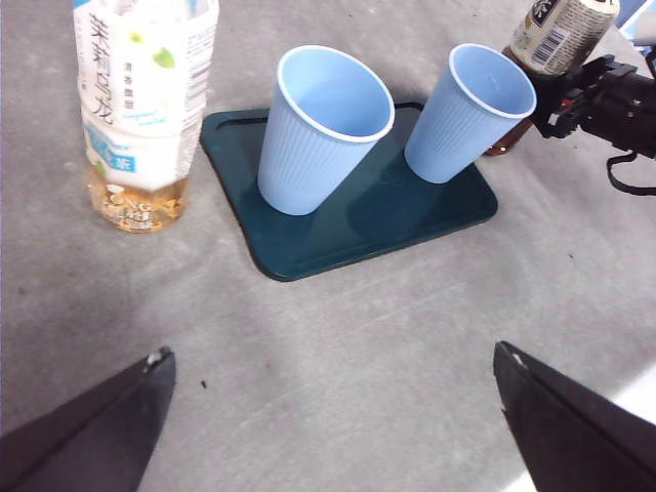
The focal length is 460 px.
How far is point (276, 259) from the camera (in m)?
0.351
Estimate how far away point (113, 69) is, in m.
0.211
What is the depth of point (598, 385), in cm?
41.5
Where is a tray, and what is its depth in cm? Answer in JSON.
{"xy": [383, 209], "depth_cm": 42.0}
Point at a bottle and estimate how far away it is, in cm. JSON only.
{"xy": [145, 50], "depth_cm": 20.3}
